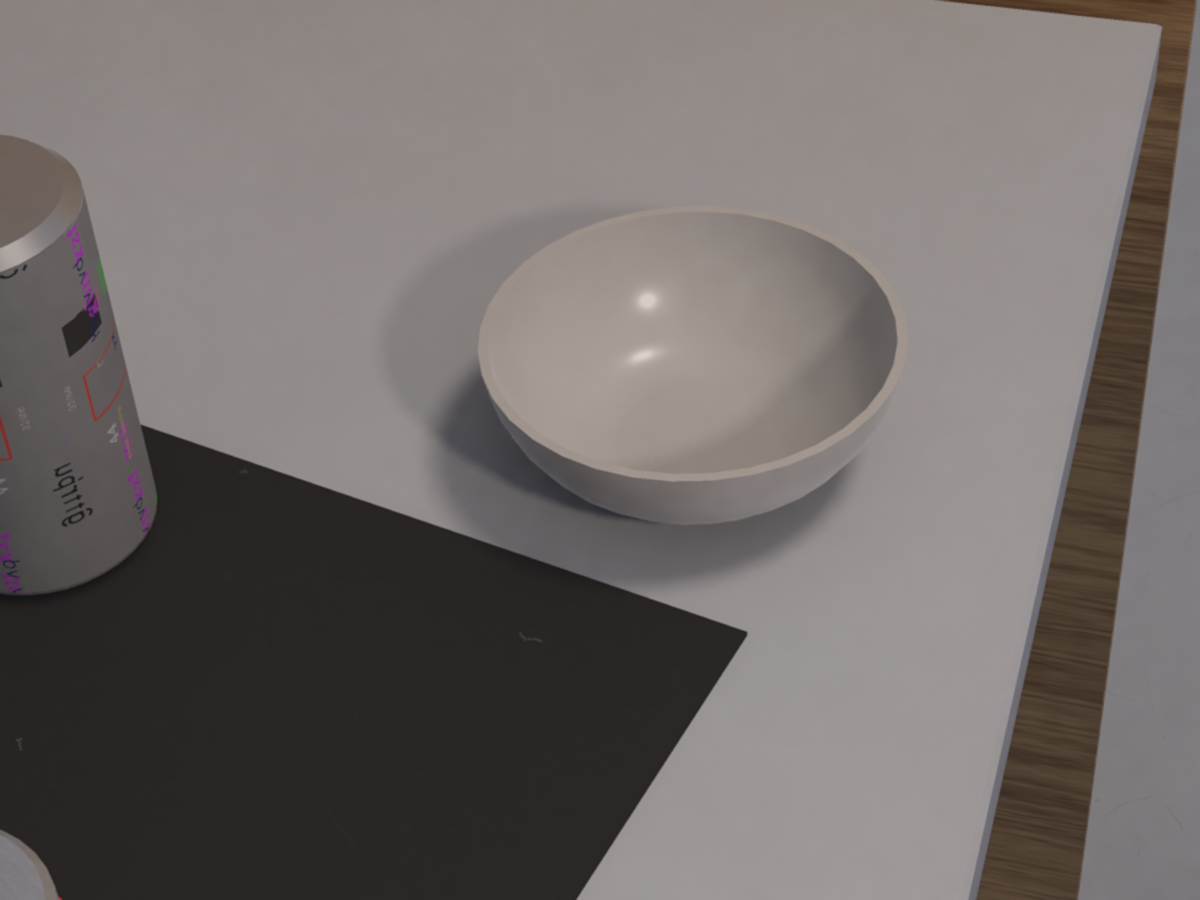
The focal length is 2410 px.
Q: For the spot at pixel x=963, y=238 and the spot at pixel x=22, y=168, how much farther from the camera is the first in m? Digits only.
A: 0.157
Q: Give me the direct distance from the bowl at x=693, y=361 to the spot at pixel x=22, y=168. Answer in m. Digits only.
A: 0.220
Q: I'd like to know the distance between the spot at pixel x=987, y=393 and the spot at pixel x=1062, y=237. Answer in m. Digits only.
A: 0.084
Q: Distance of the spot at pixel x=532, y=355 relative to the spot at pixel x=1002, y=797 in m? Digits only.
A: 0.589
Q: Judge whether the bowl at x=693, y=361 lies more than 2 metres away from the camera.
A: No.
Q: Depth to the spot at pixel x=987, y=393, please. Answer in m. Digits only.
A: 0.748
